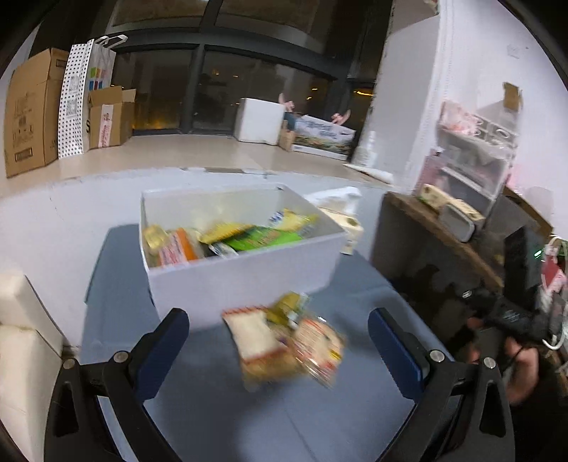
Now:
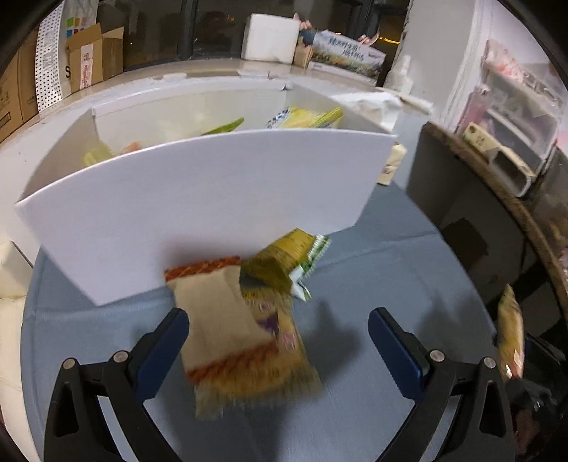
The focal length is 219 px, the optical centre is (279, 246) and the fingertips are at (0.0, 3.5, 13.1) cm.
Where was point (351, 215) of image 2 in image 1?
[323, 280]
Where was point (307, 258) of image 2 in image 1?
[298, 308]
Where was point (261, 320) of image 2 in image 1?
[277, 338]
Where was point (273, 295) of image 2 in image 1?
[280, 327]
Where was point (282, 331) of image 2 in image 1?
[289, 344]
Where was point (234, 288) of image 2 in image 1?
[263, 322]
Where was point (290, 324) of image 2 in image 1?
[292, 341]
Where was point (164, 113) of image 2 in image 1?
[197, 205]
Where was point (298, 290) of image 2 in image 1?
[294, 325]
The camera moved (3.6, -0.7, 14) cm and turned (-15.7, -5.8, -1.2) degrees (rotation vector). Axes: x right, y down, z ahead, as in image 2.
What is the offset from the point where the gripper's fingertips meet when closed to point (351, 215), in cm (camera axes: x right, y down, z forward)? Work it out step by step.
Same point in image 1: (323, 280)
Lens distortion: small
Without the rotation = (323, 280) rotated by (15.7, 5.8, 1.2) degrees = (346, 221)
Parallax in y = 221 - 215 = 6 px, too small to triangulate
Depth ≈ 22.3 cm
Right of the camera ≈ 7.6 cm
Down from the camera ≈ -3.3 cm
Offset = (right, down, depth) - fingertips = (7.6, -3.3, 22.3) - (0.0, 3.5, 13.1) = (7.6, -6.8, 9.2) cm
Would the fingertips close on that exact spot? no
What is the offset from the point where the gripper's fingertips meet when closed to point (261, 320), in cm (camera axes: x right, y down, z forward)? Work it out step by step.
Same point in image 1: (277, 338)
Lens distortion: too large to triangulate
Depth ≈ 14.4 cm
Right of the camera ≈ -1.3 cm
Down from the camera ≈ 5.1 cm
Offset = (right, down, depth) - fingertips = (-1.3, 5.1, 14.4) - (0.0, 3.5, 13.1) = (-1.3, 1.6, 1.3) cm
Would the fingertips close on that exact spot? no
